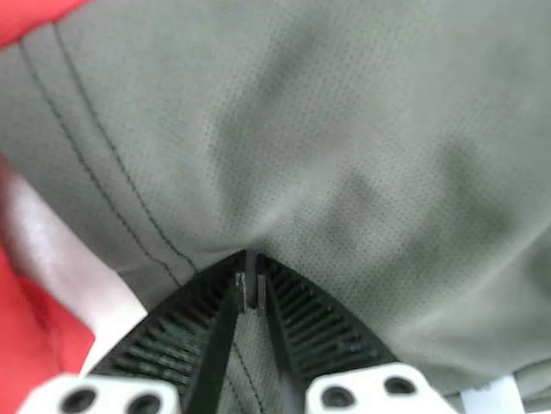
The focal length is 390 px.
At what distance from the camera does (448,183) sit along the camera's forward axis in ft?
0.443

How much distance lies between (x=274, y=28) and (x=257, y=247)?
7.5 cm

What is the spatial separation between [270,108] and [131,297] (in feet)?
0.254

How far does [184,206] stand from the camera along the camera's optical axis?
0.437ft

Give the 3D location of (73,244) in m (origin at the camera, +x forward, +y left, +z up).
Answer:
(0.122, 0.063, -0.012)

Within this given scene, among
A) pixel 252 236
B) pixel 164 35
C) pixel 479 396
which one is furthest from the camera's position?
pixel 479 396

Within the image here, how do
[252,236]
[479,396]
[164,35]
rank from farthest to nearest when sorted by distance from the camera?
[479,396] > [252,236] > [164,35]

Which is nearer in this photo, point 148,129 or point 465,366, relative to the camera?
point 148,129

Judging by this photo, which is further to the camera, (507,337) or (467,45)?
(507,337)

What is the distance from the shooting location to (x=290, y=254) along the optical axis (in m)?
0.145

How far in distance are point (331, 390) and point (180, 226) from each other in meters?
0.074

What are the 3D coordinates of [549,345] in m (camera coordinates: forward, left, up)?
(0.160, -0.113, -0.057)

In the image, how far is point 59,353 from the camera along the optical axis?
0.403 feet

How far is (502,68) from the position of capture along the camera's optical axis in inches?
5.00

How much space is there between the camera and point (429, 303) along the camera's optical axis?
145 mm

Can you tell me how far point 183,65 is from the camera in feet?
0.404

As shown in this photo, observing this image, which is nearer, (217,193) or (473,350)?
(217,193)

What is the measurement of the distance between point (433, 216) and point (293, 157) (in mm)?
55

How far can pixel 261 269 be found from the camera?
0.141m

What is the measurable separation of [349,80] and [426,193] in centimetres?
4.7

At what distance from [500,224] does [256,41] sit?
0.340 ft

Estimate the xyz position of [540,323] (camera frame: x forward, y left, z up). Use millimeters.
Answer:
(157, -106, -47)

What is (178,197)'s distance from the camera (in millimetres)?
133
